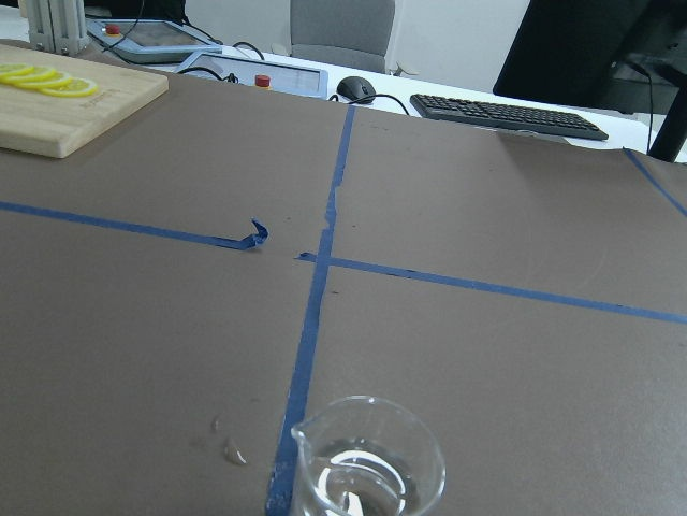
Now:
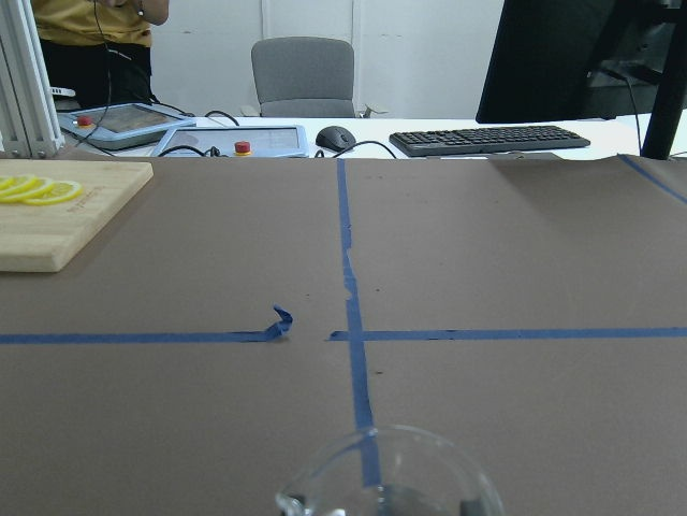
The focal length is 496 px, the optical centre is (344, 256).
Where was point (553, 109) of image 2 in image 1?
[572, 93]
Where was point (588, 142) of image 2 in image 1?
[606, 136]
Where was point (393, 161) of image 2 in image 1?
[402, 116]
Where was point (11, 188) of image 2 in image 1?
[29, 76]
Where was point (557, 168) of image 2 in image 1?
[561, 151]
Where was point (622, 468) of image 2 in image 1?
[527, 403]
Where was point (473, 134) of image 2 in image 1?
[494, 109]
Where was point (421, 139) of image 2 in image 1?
[441, 104]
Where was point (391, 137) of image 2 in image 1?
[412, 97]
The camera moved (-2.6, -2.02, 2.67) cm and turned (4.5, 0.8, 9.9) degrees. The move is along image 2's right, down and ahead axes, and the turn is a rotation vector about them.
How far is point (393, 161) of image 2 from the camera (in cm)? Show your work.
Same point in image 1: (402, 116)
Lens distortion: small
Corrected for the turn = (402, 116) rotated by (-4.5, -0.8, -9.9) degrees = (373, 150)
Shift in x = 373 - 393 = -20 px
Pixels from centre = 373 - 344 = 29 px
Depth = (focal length × move right - pixels from centre × move ahead) / shift = (496 × (-2.6) - 29 × 2.67) / (-20) = (-1289.6 - 77.43) / (-20) = -1367.03 / (-20) = 68.4 cm
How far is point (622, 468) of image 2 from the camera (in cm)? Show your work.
Same point in image 1: (527, 403)
Lens distortion: small
Corrected for the turn = (527, 403) rotated by (-4.5, -0.8, -9.9) degrees = (550, 411)
Shift in x = 550 - 622 = -72 px
Pixels from centre = 550 - 344 = 206 px
Depth = (focal length × move right - pixels from centre × move ahead) / shift = (496 × (-2.6) - 206 × 2.67) / (-72) = (-1289.6 - 550.02) / (-72) = -1839.62 / (-72) = 25.6 cm
